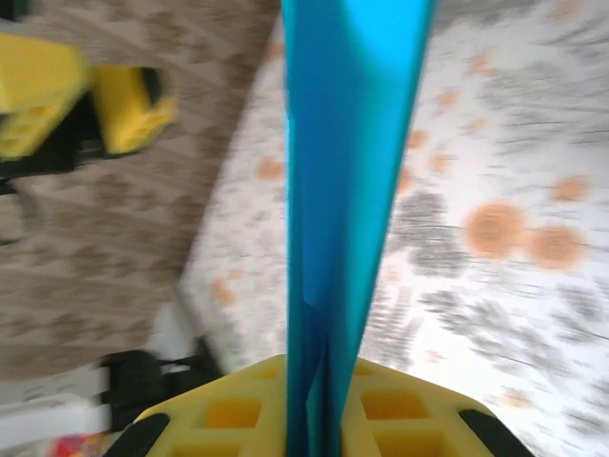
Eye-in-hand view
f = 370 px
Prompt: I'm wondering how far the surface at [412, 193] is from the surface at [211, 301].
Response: Just about 396mm.

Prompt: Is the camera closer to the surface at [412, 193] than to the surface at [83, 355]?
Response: yes

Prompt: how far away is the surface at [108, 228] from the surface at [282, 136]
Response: About 381mm.

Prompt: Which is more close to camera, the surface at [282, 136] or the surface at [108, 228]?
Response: That would be the surface at [282, 136].

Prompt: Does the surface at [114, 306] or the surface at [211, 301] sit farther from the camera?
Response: The more distant is the surface at [114, 306].

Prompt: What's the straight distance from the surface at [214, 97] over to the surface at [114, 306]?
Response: approx 452mm

